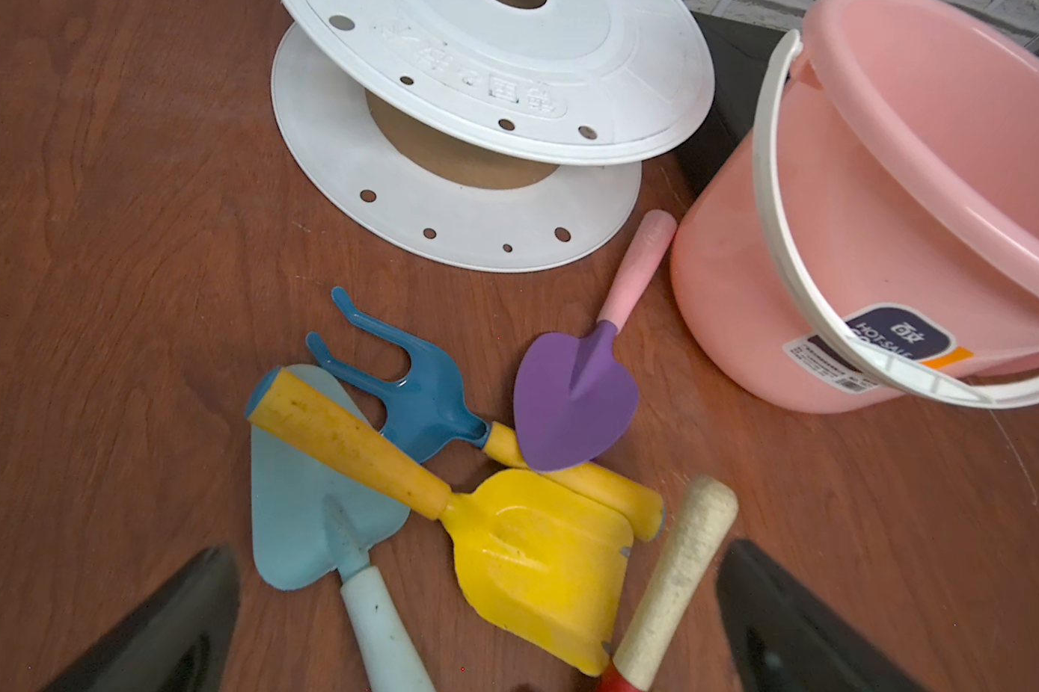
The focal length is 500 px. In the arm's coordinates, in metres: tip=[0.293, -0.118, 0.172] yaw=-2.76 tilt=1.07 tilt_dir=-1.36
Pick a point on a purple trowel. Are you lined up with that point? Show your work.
Purple trowel: at (574, 400)
Where the gripper would land, going straight down: (375, 596)
Offset right in the image: about 0.105 m
Offset up in the image: about 0.093 m
Image right, in the arm's axes = (cos(yaw), sin(yaw)) = (cos(-2.76), sin(-2.76)) = (-0.928, -0.372)
Image up, in the arm's axes = (-sin(yaw), cos(yaw)) = (0.372, -0.928)
Move = offset right * image right + offset up * image up = 0.105 * (-0.928, -0.372) + 0.093 * (0.372, -0.928) = (-0.063, -0.125) m
Goal = tip + move = (0.293, -0.118) + (-0.063, -0.125) = (0.230, -0.243) m
Length of the move = sqrt((-0.063)^2 + (-0.125)^2) = 0.140 m
Lined up (within 0.02 m)? 0.140 >= 0.02, so no
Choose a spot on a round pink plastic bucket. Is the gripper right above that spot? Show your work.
Round pink plastic bucket: at (957, 210)
Where the gripper would land, going straight down: (375, 596)
Offset right in the image: about 0.182 m
Offset up in the image: about 0.111 m
Image right, in the arm's axes = (cos(yaw), sin(yaw)) = (cos(-2.76), sin(-2.76)) = (-0.928, -0.372)
Image up, in the arm's axes = (-sin(yaw), cos(yaw)) = (0.372, -0.928)
Move = offset right * image right + offset up * image up = 0.182 * (-0.928, -0.372) + 0.111 * (0.372, -0.928) = (-0.128, -0.171) m
Goal = tip + move = (0.293, -0.118) + (-0.128, -0.171) = (0.165, -0.289) m
Length of the move = sqrt((-0.128)^2 + (-0.171)^2) = 0.214 m
Lined up (within 0.02 m)? 0.214 >= 0.02, so no
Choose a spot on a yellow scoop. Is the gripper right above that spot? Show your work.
Yellow scoop: at (544, 546)
Where the gripper would land, going straight down: (375, 596)
Offset right in the image: about 0.082 m
Offset up in the image: about 0.021 m
Image right, in the arm's axes = (cos(yaw), sin(yaw)) = (cos(-2.76), sin(-2.76)) = (-0.928, -0.372)
Image up, in the arm's axes = (-sin(yaw), cos(yaw)) = (0.372, -0.928)
Move = offset right * image right + offset up * image up = 0.082 * (-0.928, -0.372) + 0.021 * (0.372, -0.928) = (-0.068, -0.050) m
Goal = tip + move = (0.293, -0.118) + (-0.068, -0.050) = (0.225, -0.168) m
Length of the move = sqrt((-0.068)^2 + (-0.050)^2) = 0.084 m
Lined up (within 0.02 m)? 0.084 >= 0.02, so no
